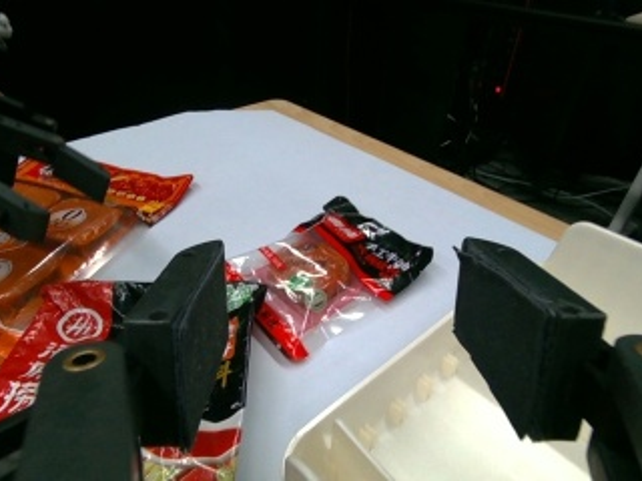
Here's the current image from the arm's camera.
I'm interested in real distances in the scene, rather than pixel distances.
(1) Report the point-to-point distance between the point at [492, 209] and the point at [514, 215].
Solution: About 2.3 cm, straight-line.
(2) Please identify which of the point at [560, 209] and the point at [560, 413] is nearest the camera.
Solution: Pretty sure it's the point at [560, 413].
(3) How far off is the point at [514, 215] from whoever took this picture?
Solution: Looks like 46.4 cm.
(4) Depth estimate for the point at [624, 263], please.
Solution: About 25.8 cm from the camera.
